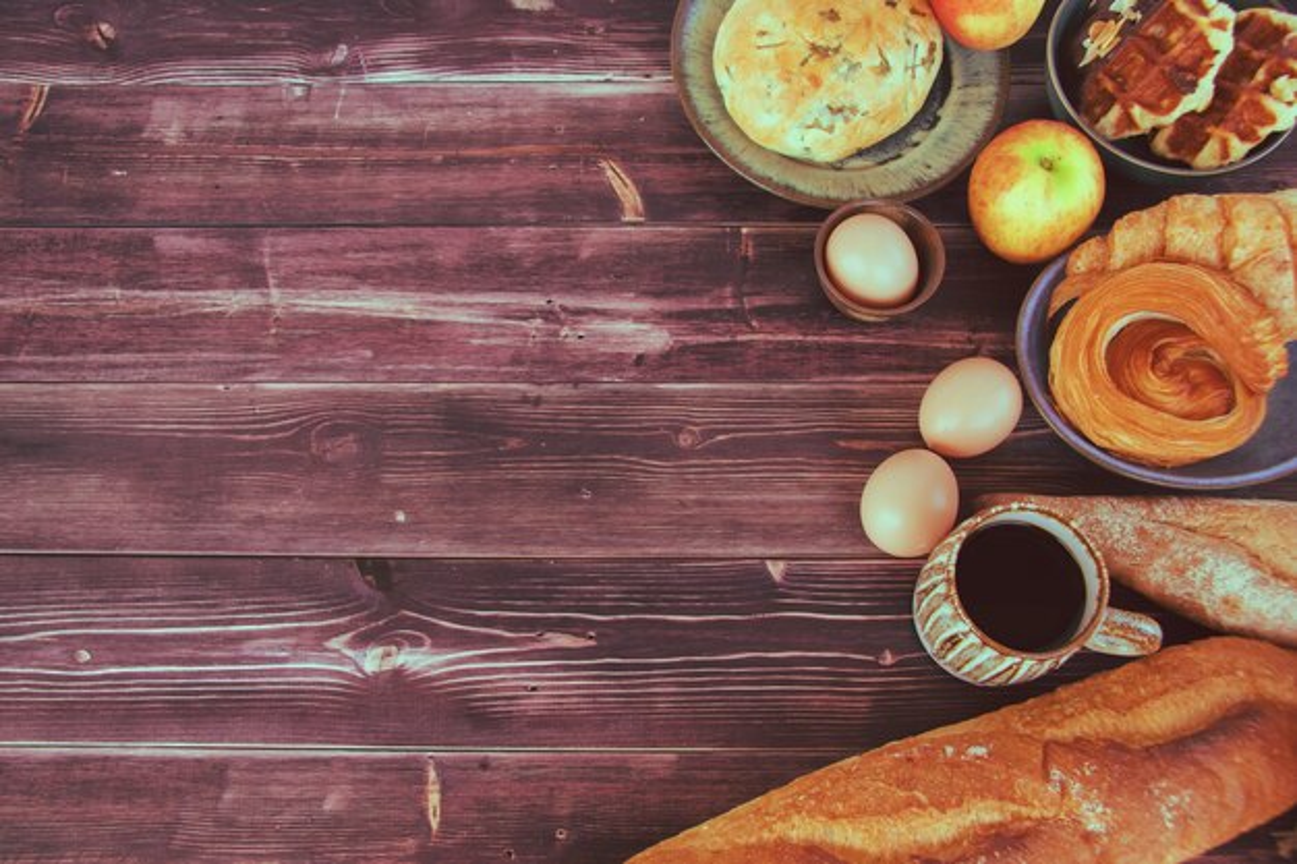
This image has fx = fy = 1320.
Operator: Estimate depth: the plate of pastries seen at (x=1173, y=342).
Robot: 683 mm
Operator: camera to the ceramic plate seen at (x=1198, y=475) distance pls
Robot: 689 mm
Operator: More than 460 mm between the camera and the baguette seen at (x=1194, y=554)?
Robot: yes
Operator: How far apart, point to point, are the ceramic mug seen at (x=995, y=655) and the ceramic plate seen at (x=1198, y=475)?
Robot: 154 mm
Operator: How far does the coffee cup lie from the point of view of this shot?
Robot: 657 mm
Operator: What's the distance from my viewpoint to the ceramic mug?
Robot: 640 mm
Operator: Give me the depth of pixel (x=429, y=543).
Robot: 734 mm
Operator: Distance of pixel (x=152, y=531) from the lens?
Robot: 739 mm
